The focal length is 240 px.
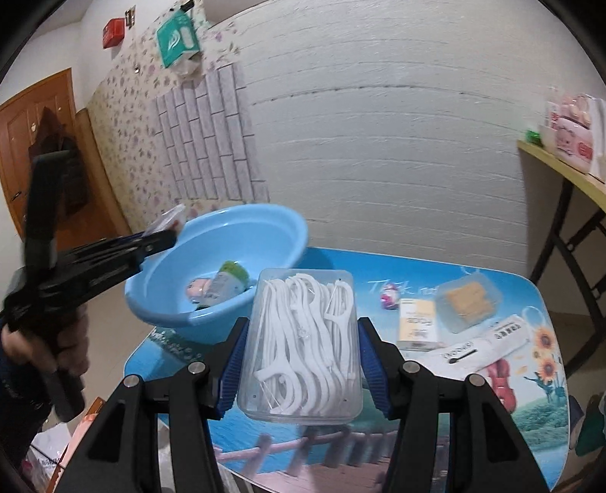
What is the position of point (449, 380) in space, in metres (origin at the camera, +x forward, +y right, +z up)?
(0.063, 0.054, -0.048)

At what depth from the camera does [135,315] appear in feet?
0.647

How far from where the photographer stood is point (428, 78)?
45.9 cm

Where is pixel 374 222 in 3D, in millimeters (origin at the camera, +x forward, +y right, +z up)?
(807, 255, 87)

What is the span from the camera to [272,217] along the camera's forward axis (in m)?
0.358

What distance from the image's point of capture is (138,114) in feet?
3.063

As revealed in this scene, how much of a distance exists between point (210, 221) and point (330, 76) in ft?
1.863

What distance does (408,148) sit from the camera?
0.614 metres

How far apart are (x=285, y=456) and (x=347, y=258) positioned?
0.991 feet

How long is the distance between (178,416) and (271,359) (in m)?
0.054

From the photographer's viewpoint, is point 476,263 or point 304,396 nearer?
point 304,396

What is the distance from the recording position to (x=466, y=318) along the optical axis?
228 mm

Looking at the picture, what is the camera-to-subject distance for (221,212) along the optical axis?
0.387 meters

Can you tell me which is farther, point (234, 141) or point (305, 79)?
point (234, 141)

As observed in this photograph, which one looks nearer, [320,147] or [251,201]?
[320,147]

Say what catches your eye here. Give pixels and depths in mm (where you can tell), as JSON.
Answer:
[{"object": "side shelf", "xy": [569, 174]}, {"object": "white cotton-swab pack", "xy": [489, 342], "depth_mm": 181}, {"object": "small pink candy", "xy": [389, 296], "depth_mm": 273}, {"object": "picture-printed table", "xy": [531, 411]}, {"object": "green-capped tube", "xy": [229, 281], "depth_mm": 296}, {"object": "clear cracker box", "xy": [466, 300]}]

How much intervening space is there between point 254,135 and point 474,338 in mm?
878

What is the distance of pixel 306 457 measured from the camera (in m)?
0.140
